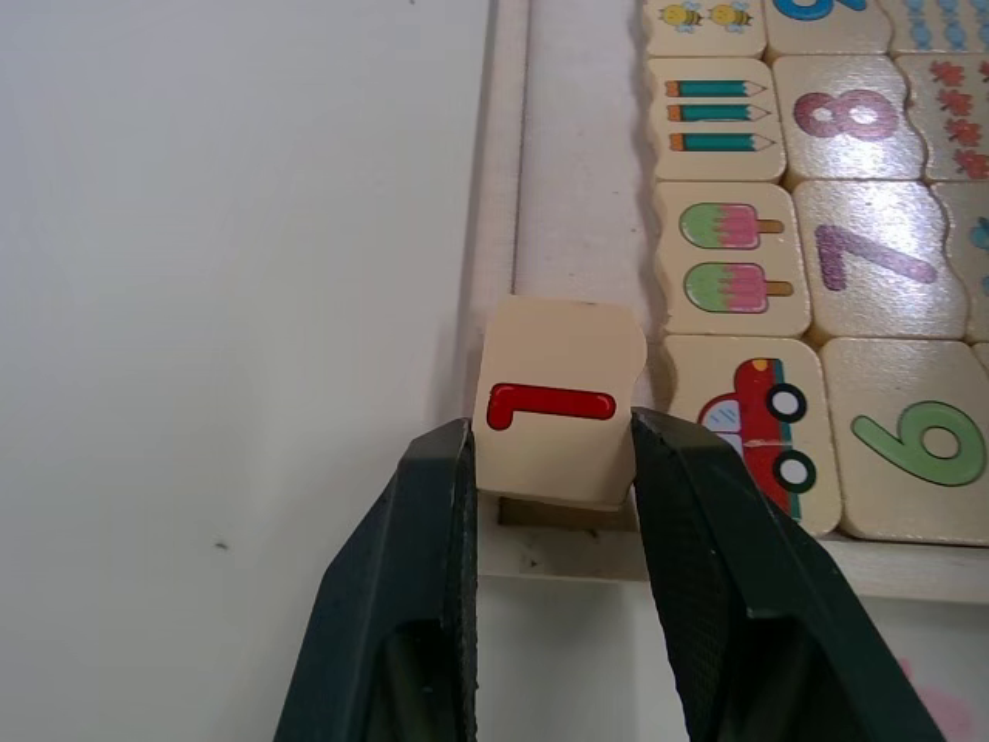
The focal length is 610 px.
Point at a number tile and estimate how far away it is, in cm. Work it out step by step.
Pixel: (907, 401)
Endpoints: (904, 340), (904, 540)
Apparent size = 540 - 340 = 200 px
Physical size ≈ 3.6 cm
Depth = focal length * physical size / apparent size = 610 * 3.6 / 200 = 11.0 cm
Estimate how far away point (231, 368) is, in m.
0.122
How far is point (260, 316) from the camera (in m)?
0.126
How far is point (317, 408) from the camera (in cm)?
11.7
